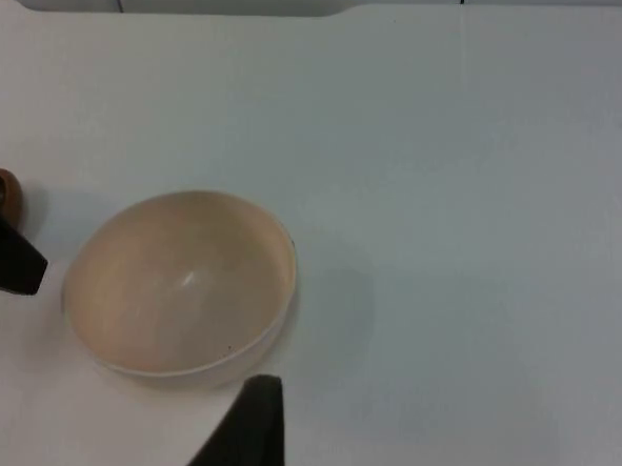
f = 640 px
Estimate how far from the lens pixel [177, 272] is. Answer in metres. 0.472
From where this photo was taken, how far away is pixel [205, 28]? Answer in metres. 0.713
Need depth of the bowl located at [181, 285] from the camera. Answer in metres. 0.472
